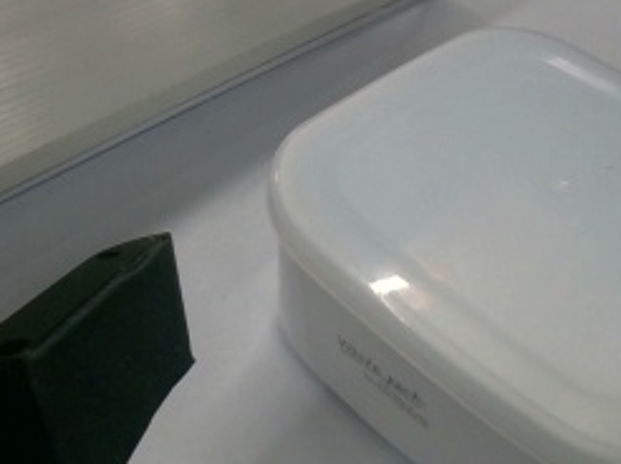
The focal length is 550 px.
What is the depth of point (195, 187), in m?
0.200
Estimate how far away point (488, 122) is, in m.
0.151
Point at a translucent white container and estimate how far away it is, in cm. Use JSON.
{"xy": [496, 190], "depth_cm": 14.0}
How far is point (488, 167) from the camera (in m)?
0.143
